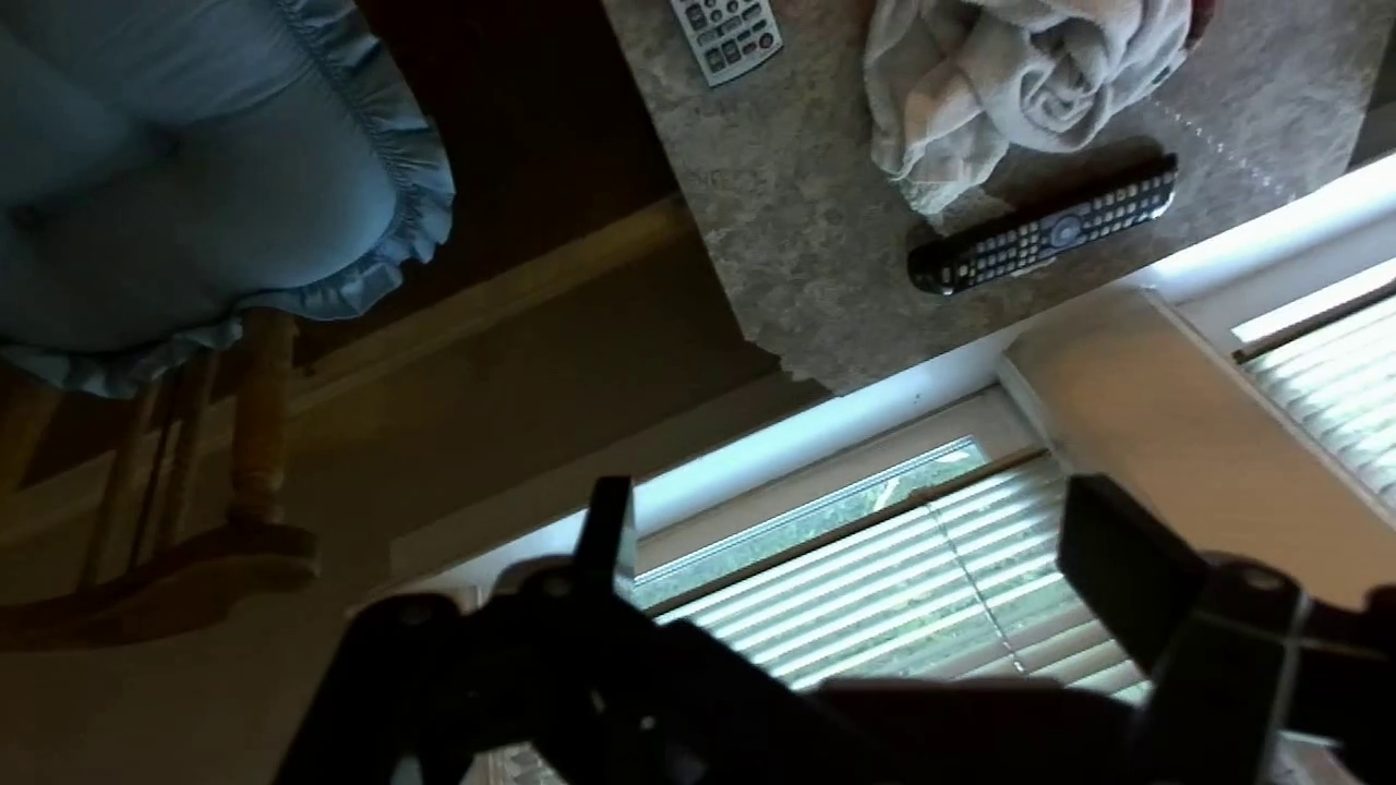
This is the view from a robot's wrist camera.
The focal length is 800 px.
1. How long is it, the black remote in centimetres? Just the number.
21.3
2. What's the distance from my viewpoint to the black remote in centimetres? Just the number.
60.4
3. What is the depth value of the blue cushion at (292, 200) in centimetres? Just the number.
57.5
